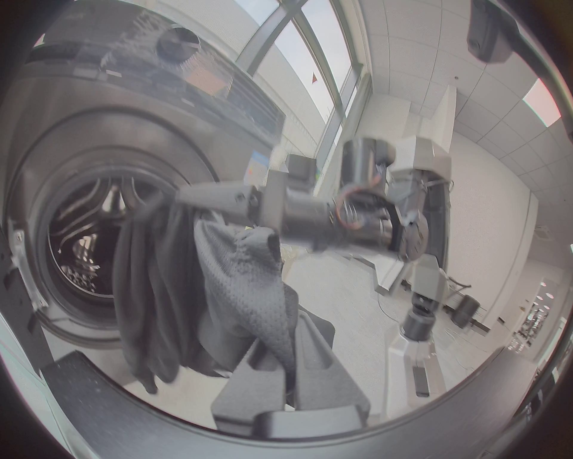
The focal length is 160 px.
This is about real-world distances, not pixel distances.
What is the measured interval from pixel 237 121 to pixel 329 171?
1922mm

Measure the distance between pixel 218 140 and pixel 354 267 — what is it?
7.220 feet

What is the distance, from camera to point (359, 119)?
1895 mm

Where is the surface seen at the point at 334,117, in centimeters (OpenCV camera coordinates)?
(64.1, -145.8, 171.5)

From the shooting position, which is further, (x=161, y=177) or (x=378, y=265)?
(x=378, y=265)

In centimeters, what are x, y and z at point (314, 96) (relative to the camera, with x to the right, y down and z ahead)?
(29.9, -138.0, 130.2)

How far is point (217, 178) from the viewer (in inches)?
11.04

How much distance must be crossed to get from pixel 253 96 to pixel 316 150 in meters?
1.81

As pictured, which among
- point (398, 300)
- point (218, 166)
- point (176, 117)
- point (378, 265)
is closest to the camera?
point (176, 117)

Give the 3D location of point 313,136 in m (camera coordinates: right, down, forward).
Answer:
(0.329, -1.105, 1.681)

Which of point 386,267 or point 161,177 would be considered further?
point 386,267

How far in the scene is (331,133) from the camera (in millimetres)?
1789

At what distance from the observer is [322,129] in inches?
69.12

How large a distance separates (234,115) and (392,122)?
268.1 cm

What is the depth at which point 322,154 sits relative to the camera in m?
1.84

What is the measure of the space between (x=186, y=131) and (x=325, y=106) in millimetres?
2002

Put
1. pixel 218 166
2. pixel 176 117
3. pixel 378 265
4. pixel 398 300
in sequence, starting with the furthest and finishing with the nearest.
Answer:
1. pixel 378 265
2. pixel 398 300
3. pixel 218 166
4. pixel 176 117

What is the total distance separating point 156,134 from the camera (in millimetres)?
158

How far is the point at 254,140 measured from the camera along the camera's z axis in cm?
30.3

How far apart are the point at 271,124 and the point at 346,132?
2.07 metres

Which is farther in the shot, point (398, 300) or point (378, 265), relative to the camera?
point (378, 265)

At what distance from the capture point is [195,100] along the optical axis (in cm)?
16.8

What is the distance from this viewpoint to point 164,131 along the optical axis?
164 millimetres
